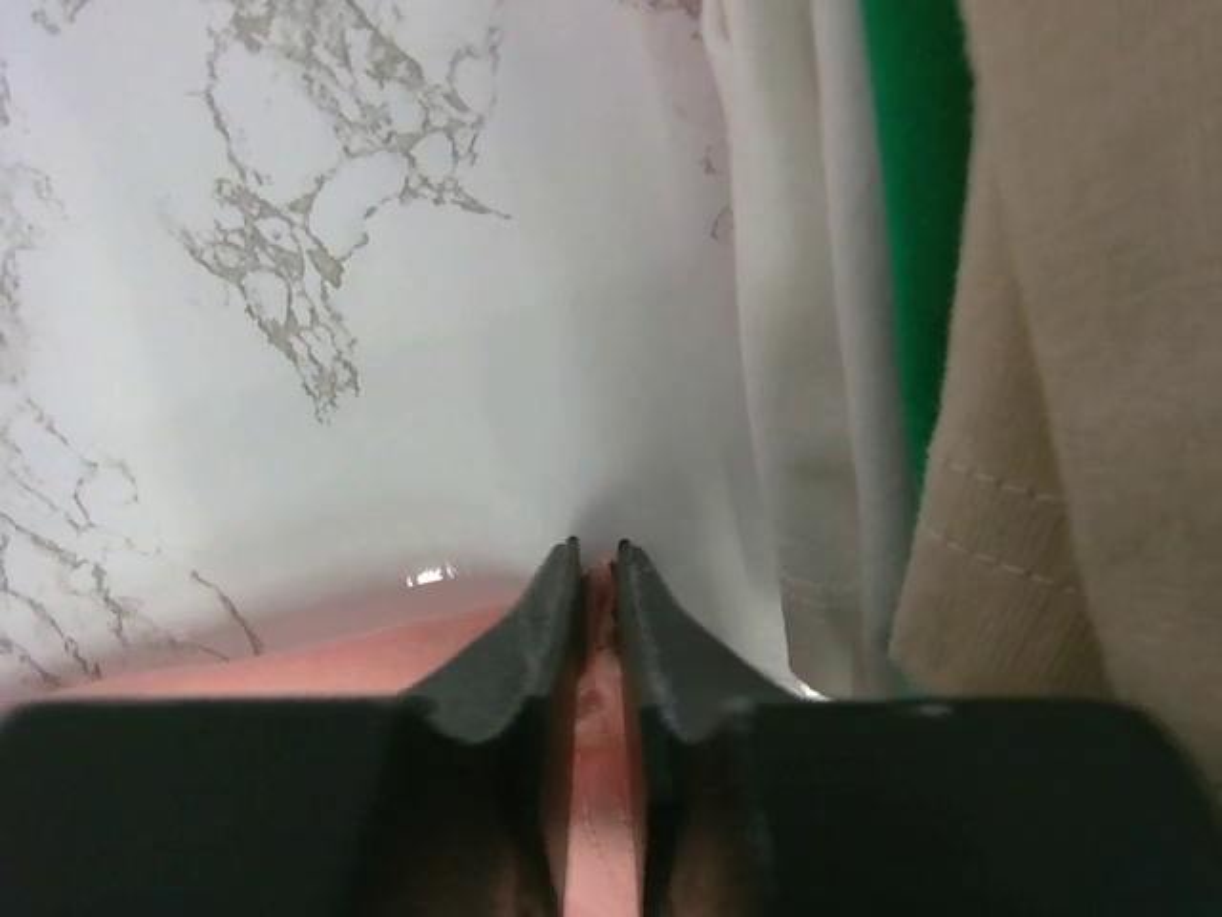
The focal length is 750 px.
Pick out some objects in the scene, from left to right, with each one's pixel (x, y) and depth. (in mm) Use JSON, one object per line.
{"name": "white cloth", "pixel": [816, 314], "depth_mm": 103}
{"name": "green cloth", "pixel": [921, 79], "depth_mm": 77}

